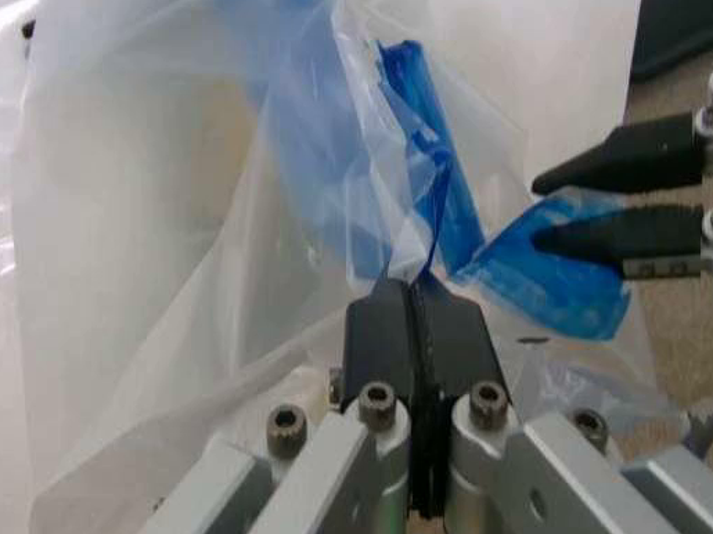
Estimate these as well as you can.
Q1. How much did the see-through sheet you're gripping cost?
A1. Can't tell from the photo

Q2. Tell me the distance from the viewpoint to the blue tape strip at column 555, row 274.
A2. 19.5 centimetres, roughly.

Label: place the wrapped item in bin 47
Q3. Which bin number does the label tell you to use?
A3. The label says to use bin 47.

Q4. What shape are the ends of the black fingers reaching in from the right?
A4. Tapered to a point

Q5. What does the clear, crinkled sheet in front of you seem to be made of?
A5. Thin plastic

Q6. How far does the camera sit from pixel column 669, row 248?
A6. Maybe 16.9 centimetres.

